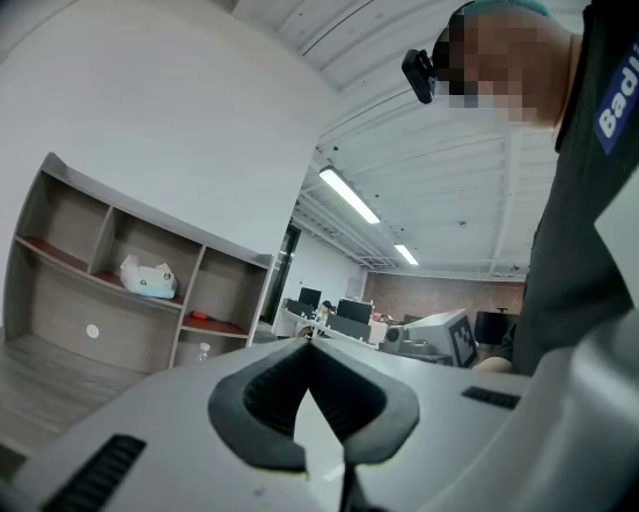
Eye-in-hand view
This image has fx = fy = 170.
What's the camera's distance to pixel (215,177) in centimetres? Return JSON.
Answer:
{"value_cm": 62}
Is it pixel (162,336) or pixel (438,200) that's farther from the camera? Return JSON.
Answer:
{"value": "pixel (438,200)"}
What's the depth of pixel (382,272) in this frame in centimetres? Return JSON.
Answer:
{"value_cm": 528}
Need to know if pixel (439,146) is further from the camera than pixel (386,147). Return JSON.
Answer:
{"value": false}
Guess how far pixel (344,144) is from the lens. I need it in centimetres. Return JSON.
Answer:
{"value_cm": 183}
